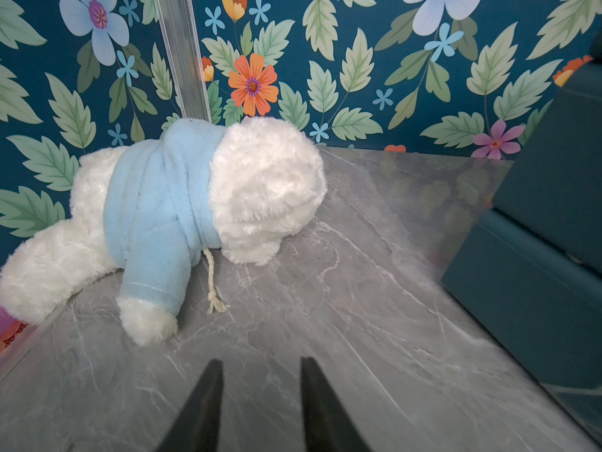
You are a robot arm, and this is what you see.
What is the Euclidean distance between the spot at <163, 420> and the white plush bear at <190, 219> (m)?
About 0.123 m.

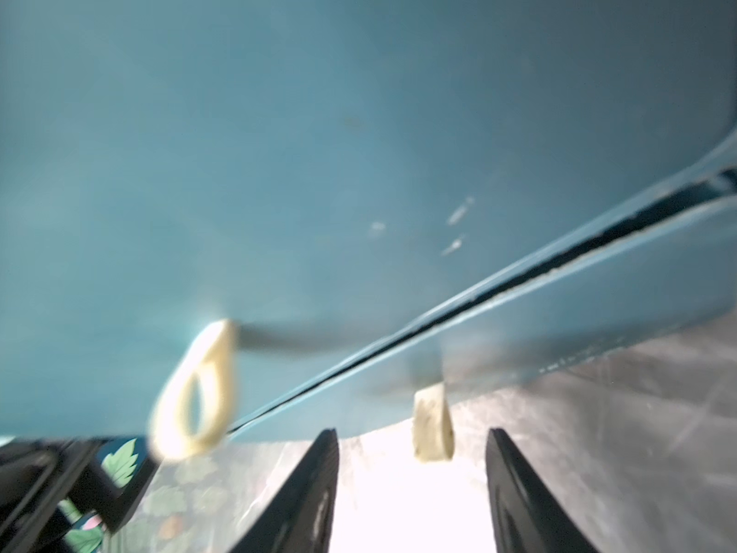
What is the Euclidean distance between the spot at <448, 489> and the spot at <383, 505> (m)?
About 0.042 m.

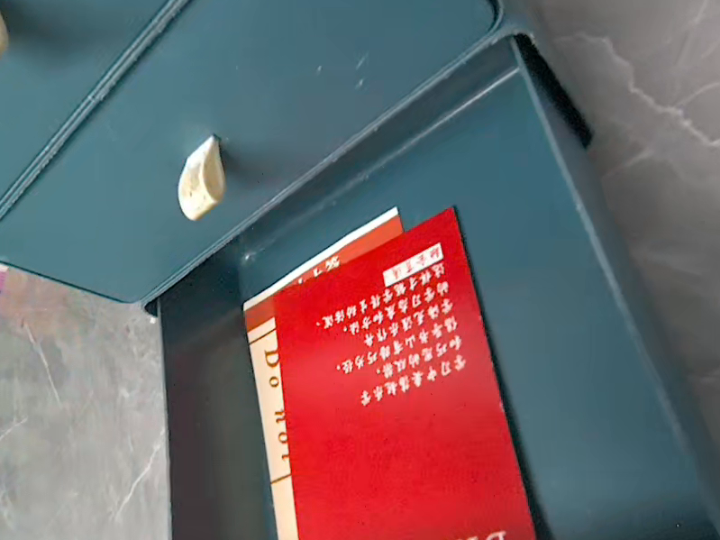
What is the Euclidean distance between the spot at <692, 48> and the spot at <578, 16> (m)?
About 0.048 m.

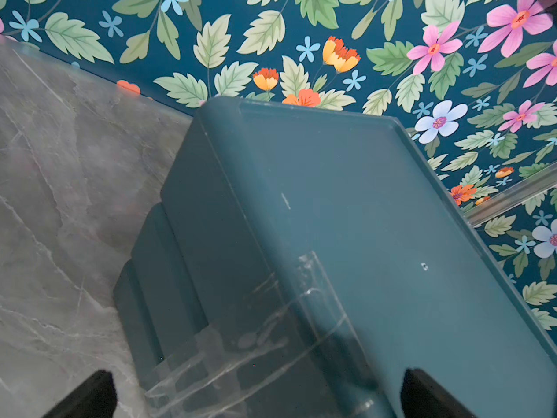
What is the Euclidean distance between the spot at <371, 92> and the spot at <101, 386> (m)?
About 0.515 m.

